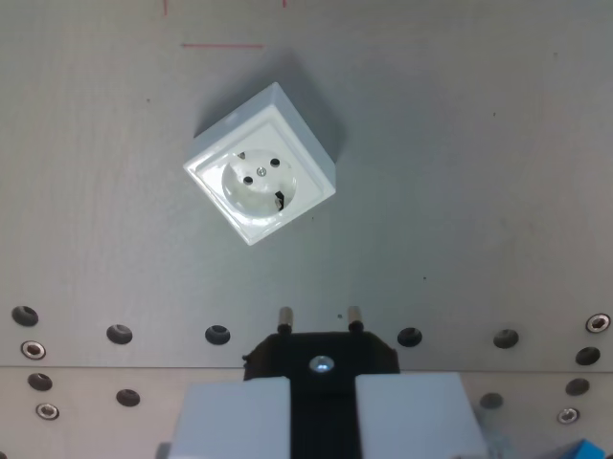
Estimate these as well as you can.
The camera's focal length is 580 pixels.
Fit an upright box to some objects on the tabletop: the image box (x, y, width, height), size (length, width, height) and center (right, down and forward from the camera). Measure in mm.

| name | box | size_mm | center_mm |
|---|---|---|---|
| white power socket | [184, 83, 151, 162] | [62, 62, 52] | [-24, -41, 334] |

